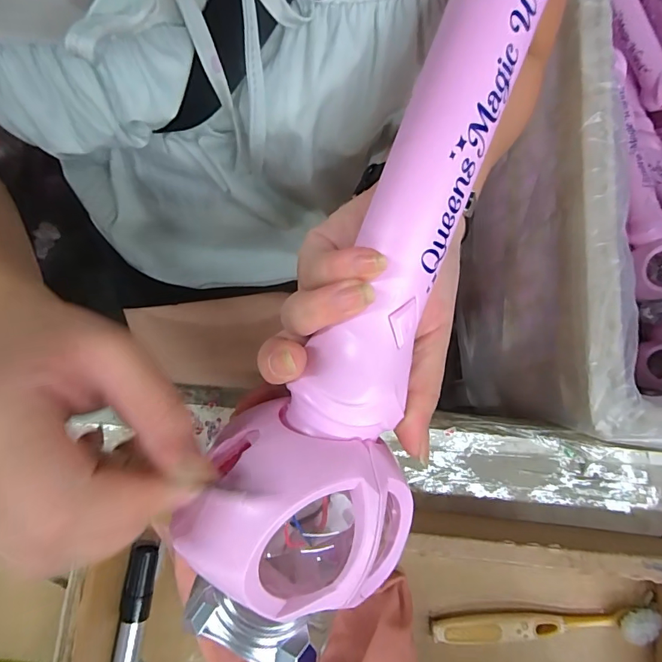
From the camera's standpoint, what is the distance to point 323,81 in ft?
0.68

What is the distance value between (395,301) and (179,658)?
0.868 feet

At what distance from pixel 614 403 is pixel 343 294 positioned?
0.20 metres

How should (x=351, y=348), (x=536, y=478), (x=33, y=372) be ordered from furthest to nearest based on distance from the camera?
(x=536, y=478)
(x=351, y=348)
(x=33, y=372)

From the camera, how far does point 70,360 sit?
14.3cm

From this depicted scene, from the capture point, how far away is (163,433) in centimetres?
14.6

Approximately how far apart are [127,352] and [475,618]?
0.851 ft

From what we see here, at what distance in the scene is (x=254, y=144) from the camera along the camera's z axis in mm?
242

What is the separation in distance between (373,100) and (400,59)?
0.072 ft

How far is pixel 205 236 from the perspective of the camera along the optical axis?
35.3 cm

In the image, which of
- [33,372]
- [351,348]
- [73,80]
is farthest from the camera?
[73,80]

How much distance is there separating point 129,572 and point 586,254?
0.35 metres

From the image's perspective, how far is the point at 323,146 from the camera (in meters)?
0.24

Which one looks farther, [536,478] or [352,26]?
[536,478]

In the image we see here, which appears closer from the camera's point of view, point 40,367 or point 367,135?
point 40,367

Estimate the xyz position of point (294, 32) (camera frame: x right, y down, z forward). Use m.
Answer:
(-0.017, -0.138, 0.199)

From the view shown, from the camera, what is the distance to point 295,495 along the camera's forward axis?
0.502 feet

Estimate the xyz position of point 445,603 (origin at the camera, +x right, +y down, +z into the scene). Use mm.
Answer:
(73, 172, 272)

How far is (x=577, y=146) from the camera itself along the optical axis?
30.4 centimetres

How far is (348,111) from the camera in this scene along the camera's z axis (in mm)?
223

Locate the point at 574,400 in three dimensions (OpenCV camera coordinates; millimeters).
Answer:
(166, 47, 290)

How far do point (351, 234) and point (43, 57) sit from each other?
0.494ft

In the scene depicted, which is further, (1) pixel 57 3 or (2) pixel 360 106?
(2) pixel 360 106
